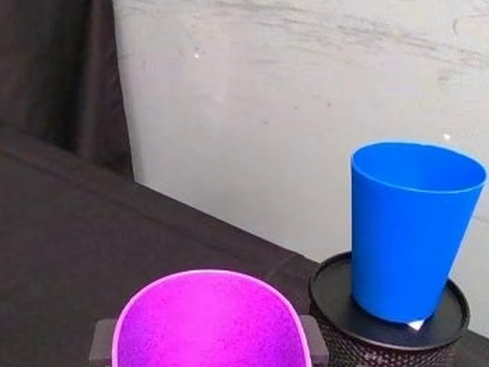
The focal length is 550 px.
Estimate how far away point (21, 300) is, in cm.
45.9
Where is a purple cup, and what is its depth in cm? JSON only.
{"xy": [212, 353], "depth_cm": 16.9}
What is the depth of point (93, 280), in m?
0.48
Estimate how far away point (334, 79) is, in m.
0.73
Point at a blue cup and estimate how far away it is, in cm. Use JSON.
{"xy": [414, 192], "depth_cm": 24.8}
